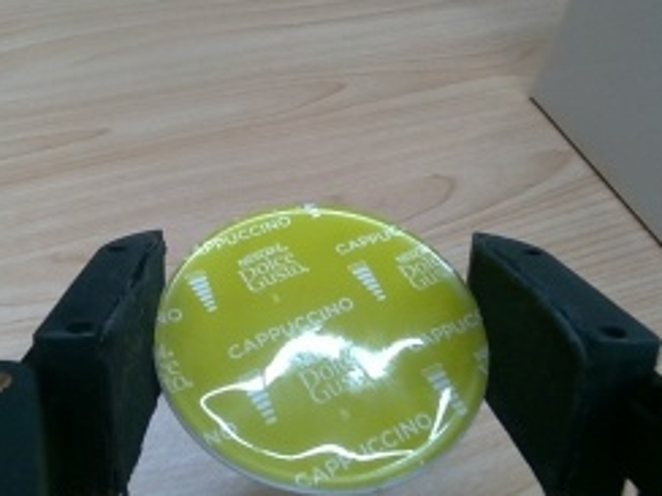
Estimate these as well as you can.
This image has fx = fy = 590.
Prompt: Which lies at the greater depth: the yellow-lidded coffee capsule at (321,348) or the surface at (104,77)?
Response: The farther one is the surface at (104,77).

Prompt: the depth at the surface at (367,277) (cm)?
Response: Estimated at 9.5 cm.

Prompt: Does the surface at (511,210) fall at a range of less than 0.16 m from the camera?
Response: no

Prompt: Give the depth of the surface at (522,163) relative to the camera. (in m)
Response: Its depth is about 0.230 m.

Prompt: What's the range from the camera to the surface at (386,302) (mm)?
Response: 94 mm or so.

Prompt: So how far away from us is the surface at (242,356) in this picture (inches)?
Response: That's 3.4 in.

